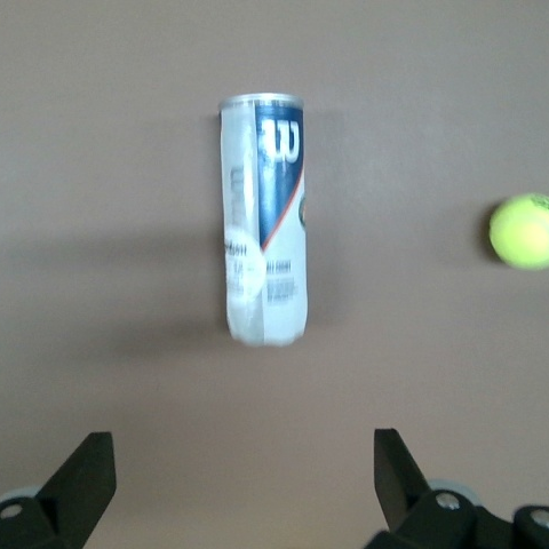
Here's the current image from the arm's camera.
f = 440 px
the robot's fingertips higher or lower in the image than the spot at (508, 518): higher
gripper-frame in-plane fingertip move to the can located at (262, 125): right: 0.4 cm and up: 15.6 cm
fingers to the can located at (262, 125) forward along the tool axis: 20.3 cm
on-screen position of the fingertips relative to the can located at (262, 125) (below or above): below
